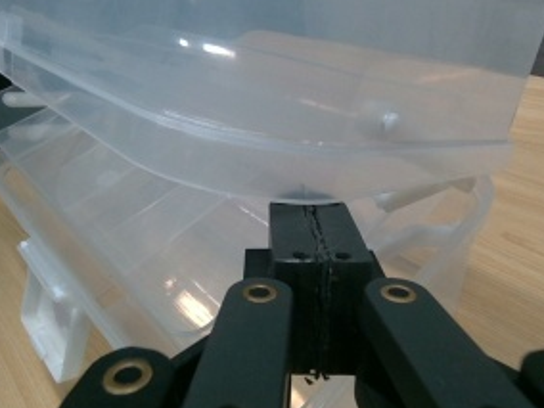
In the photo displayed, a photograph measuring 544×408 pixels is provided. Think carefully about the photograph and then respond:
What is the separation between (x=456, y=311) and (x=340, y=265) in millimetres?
218

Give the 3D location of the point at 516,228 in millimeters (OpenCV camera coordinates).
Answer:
(179, 18, 305)

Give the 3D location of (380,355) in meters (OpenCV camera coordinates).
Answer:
(0.017, 0.024, 0.067)

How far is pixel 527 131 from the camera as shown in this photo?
15.15 inches

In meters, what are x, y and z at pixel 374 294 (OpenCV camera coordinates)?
(0.018, 0.016, 0.073)

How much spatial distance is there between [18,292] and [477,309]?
1.165ft

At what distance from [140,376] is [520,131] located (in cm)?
42.2

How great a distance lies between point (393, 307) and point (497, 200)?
305mm

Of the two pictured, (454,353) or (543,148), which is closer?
(454,353)

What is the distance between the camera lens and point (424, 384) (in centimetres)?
5.3

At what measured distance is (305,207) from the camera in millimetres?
115

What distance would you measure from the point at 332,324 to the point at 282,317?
0.82 inches

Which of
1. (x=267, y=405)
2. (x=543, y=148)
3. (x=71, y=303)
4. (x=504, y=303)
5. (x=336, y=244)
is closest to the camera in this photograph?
(x=267, y=405)

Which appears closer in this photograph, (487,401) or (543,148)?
(487,401)

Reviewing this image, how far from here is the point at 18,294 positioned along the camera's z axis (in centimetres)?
34.8

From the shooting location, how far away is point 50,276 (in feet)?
0.71

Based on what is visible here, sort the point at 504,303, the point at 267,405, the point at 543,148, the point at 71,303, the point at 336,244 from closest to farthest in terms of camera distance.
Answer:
the point at 267,405, the point at 336,244, the point at 71,303, the point at 504,303, the point at 543,148

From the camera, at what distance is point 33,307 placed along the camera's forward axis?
0.26m

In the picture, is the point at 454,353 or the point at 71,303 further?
the point at 71,303

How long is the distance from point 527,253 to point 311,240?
0.26m

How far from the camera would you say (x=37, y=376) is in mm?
284

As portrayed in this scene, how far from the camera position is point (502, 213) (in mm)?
317

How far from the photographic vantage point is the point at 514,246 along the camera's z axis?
29.4 cm
